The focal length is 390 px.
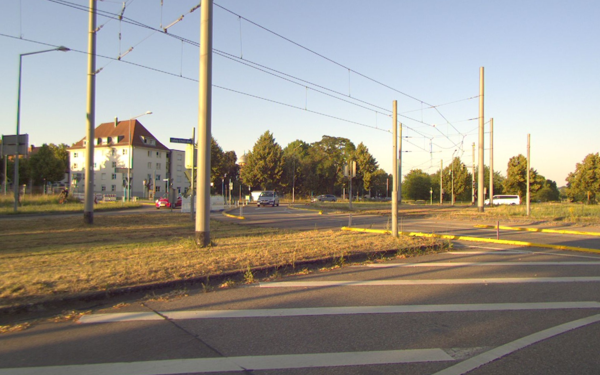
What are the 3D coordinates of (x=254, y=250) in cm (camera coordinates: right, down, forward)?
(-85, 111, 712)

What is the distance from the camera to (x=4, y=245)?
856 centimetres

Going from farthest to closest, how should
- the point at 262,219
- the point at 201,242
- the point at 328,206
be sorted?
the point at 328,206 → the point at 262,219 → the point at 201,242

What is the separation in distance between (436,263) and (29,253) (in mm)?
7902

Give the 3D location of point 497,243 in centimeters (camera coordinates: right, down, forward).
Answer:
(491, 135, 1015)

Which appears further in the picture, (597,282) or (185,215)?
(185,215)

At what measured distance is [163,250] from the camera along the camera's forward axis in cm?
744

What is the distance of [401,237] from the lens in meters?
9.50

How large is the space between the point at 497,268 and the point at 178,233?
26.7 feet

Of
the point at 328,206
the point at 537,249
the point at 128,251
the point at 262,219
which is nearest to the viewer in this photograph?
the point at 128,251

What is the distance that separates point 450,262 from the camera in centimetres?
752

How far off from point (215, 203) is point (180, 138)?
11.1 metres

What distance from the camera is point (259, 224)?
14.0 metres

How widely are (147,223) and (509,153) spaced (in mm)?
77436

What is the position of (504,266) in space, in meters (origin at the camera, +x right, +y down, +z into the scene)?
(3.65, 1.37, 7.28)

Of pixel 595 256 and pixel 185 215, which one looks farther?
pixel 185 215

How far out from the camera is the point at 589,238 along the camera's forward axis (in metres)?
11.5

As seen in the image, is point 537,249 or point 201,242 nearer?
point 201,242

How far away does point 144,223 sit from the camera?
1413cm

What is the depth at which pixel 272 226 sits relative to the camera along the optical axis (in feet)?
43.7

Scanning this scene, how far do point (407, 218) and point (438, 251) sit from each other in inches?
365

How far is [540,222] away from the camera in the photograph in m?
16.2

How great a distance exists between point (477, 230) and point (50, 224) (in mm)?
14530
